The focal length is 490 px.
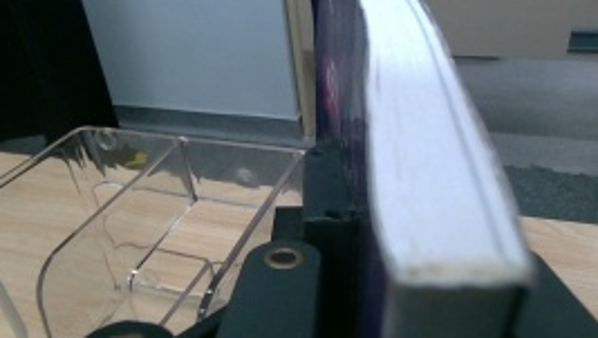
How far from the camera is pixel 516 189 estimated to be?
1347 mm

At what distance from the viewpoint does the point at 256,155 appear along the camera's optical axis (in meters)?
0.286

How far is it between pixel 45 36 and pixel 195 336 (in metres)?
1.675

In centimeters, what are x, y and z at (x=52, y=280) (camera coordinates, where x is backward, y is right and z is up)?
(-22.0, -10.8, -4.9)

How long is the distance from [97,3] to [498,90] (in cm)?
149.1

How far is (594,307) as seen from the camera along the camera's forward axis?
327 mm

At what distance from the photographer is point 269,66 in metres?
1.639

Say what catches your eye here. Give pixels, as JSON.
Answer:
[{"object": "book", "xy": [431, 173]}]

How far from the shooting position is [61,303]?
0.742 feet

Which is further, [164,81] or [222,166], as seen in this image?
[164,81]

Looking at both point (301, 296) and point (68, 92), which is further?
point (68, 92)

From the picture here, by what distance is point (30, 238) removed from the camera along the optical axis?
302 mm

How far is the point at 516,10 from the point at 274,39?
731 mm

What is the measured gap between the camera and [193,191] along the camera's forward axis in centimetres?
31.2

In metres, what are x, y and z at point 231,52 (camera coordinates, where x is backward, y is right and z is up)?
(-1.652, -0.226, 0.396)

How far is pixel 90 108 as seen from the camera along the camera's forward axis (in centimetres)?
171.2

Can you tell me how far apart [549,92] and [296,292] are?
6.429ft

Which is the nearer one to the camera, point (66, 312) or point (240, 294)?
point (240, 294)
